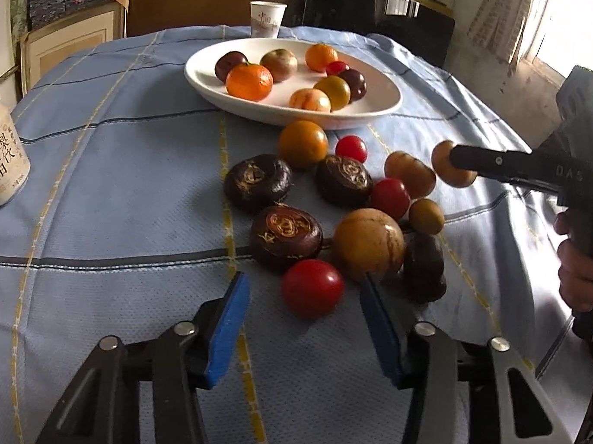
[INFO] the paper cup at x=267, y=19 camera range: 0.411 m
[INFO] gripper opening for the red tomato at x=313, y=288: 0.029 m
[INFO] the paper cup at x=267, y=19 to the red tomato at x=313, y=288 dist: 0.507 m
